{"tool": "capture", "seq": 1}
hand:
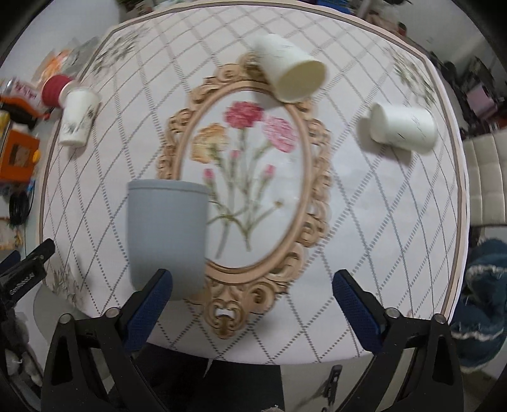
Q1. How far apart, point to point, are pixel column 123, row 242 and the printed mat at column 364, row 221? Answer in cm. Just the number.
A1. 32.5

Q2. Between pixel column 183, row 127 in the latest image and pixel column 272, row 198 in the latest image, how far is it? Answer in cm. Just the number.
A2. 15.2

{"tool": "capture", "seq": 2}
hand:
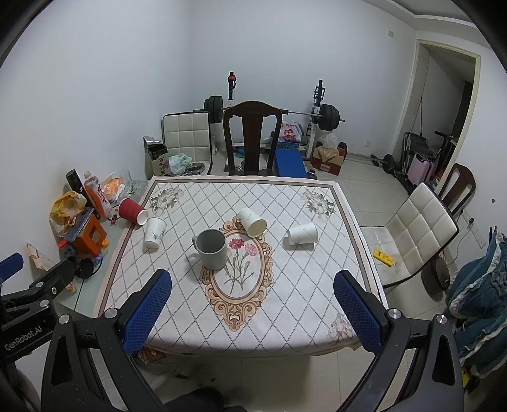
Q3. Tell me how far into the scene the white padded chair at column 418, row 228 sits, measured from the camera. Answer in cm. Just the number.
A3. 82.3

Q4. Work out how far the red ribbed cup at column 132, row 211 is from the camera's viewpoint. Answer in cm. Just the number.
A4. 62.7

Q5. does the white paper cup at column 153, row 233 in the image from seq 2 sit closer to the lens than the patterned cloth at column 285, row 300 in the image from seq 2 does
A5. no

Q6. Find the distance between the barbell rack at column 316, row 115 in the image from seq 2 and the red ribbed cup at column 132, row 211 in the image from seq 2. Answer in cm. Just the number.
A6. 209.1

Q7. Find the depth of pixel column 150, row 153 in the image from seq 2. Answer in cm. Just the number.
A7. 113.6

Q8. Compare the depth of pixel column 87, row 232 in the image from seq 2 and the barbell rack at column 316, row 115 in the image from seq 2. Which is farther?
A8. barbell rack at column 316, row 115 in the image from seq 2

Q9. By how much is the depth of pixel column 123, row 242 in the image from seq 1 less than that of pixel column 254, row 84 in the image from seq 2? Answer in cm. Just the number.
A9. 175.2

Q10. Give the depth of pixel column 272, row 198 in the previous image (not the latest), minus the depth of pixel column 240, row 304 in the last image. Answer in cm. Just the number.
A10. -26.3

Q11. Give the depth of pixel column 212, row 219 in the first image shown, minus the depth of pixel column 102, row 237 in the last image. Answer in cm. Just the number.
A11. -36.7

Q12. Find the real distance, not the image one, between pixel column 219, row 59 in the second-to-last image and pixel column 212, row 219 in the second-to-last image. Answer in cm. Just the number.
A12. 25.0

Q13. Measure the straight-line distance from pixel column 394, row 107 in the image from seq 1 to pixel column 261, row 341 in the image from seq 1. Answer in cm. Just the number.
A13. 36.3

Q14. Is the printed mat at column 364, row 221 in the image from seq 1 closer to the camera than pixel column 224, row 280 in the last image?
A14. yes

